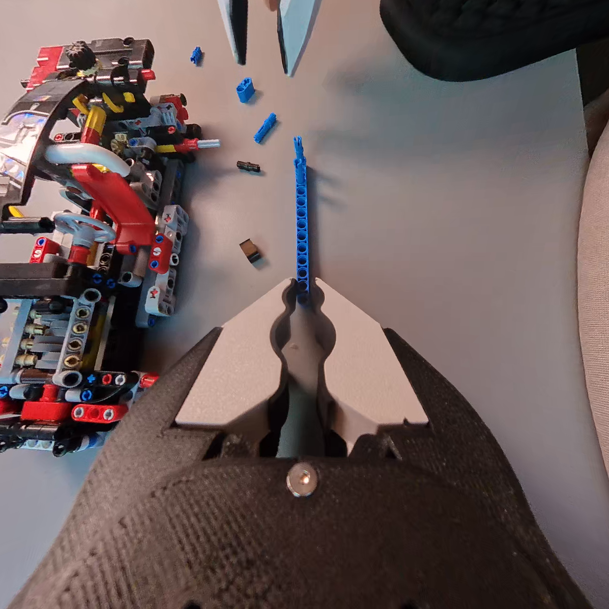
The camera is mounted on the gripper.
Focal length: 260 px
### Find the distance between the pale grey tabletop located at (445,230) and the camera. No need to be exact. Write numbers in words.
sixteen centimetres

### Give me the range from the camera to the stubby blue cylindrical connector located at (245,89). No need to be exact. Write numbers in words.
nineteen centimetres

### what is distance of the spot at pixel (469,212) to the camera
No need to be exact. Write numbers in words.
sixteen centimetres

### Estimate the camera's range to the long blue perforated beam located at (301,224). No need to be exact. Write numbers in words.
sixteen centimetres

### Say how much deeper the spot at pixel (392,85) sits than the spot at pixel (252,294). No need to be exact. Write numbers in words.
three centimetres

